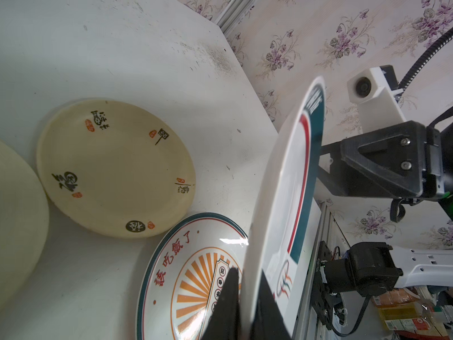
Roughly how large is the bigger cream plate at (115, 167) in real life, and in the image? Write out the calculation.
True span ~ 14.6 cm
Edges: (81, 225), (150, 113)
Span in the image = sqrt((150 - 81)**2 + (225 - 113)**2) = 132 px
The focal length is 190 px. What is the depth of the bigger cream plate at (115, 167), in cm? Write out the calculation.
Depth = focal length * true span / span in the image = 190 * 14.6 / 132 = 21.0 cm
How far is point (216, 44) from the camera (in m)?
0.57
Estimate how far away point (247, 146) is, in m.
0.45
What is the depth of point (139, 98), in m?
0.27
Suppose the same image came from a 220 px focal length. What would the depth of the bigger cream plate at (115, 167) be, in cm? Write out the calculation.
Depth = focal length * true span / span in the image = 220 * 14.6 / 132 = 24.3 cm
